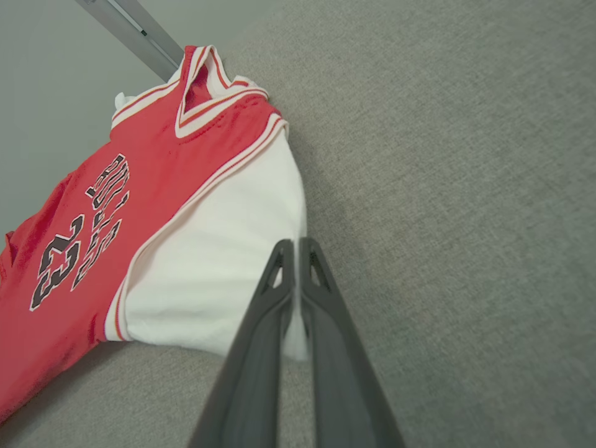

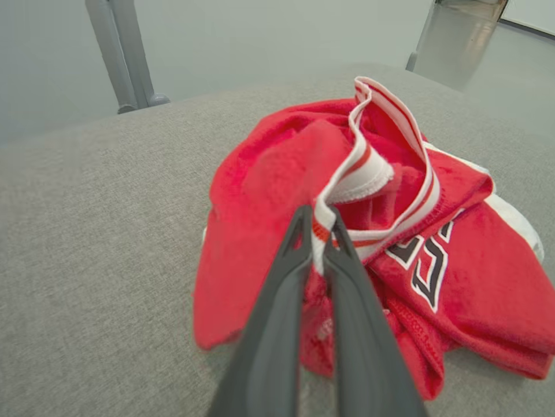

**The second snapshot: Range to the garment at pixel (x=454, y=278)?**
Around 0.149 m.

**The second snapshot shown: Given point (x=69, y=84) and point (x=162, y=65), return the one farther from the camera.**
Point (x=162, y=65).

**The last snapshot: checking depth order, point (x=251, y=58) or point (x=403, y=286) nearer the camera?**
Point (x=403, y=286).

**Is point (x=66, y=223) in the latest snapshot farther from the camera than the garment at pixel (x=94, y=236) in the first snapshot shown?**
No.

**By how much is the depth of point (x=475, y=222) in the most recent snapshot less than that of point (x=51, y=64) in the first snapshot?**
0.372 m.

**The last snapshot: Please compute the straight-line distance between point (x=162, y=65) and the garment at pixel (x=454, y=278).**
Around 0.639 m.

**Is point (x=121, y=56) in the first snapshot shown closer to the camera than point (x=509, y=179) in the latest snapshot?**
No.

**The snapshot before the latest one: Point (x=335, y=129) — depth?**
Around 0.181 m.

